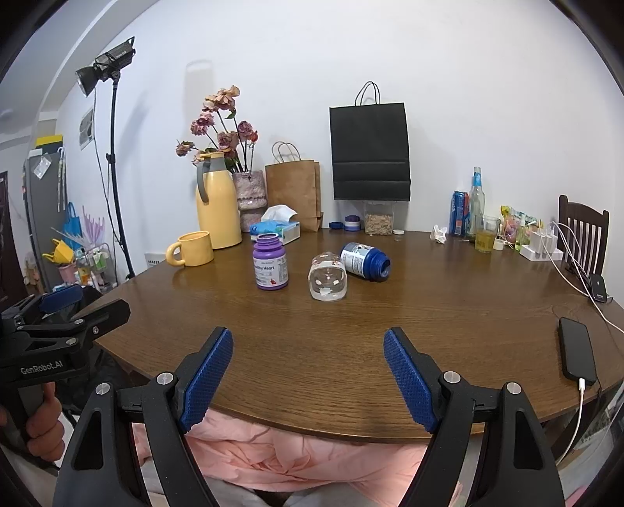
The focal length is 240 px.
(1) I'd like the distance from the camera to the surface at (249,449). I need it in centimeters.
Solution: 20.9
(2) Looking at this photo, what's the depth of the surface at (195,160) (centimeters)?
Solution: 73.4
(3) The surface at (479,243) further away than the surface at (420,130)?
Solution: no
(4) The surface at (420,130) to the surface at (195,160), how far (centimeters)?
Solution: 81.2
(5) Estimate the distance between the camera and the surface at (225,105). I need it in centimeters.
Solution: 57.7
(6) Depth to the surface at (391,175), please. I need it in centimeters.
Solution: 66.7
